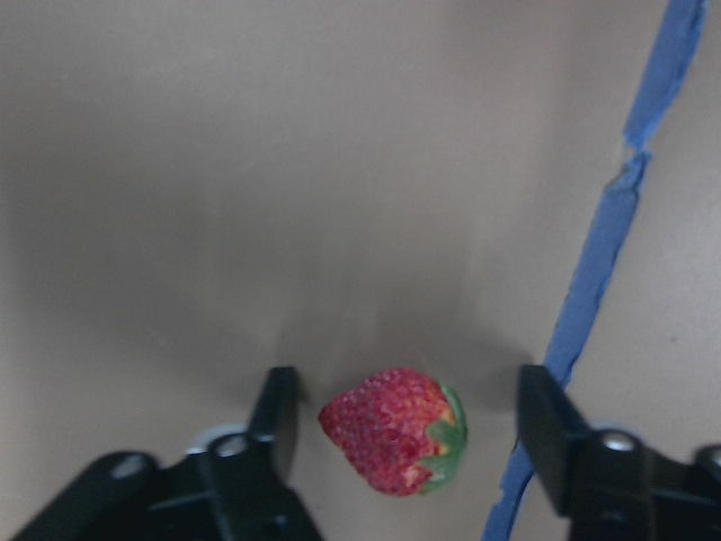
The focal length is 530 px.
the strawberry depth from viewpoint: 125 mm
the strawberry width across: 31 mm
